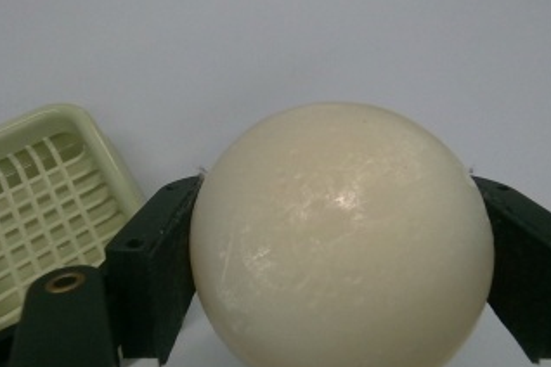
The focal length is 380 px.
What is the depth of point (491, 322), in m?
0.171
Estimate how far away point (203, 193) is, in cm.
8.3
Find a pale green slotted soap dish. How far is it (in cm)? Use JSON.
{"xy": [32, 194], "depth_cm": 18.1}
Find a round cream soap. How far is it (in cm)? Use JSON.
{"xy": [343, 236], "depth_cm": 7.0}
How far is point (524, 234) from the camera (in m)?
0.074
